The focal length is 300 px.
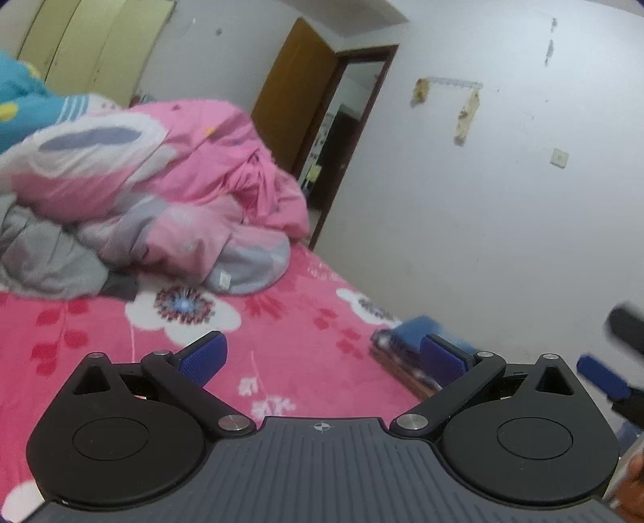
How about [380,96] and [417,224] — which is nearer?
[417,224]

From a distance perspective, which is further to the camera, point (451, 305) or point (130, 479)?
point (451, 305)

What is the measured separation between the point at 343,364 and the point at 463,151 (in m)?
1.50

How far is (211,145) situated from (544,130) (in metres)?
1.58

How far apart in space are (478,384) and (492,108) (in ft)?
6.15

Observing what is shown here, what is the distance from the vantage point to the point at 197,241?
581mm

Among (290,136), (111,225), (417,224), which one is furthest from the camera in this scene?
(290,136)

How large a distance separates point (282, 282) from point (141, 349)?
0.50m

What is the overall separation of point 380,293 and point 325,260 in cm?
61.9

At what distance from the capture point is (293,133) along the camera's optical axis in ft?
8.80

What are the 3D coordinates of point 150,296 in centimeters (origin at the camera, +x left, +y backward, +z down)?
(35.2, -54.0, 6.4)

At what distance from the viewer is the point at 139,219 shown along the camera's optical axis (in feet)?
1.74

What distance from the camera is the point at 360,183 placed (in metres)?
2.18

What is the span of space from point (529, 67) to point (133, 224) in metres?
2.03

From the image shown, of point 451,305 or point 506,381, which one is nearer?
point 506,381

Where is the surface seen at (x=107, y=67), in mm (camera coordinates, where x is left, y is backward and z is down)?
(1490, -1326, -1362)

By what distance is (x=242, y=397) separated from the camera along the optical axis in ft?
1.34

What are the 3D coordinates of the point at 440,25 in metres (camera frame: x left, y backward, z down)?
(-0.909, -1.650, -1.856)

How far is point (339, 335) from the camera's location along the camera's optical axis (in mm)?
718

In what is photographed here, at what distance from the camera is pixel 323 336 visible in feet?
2.24

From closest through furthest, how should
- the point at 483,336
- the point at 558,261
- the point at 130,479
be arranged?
the point at 130,479, the point at 558,261, the point at 483,336

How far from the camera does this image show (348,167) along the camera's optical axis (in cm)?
230.1

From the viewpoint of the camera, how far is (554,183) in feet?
3.67
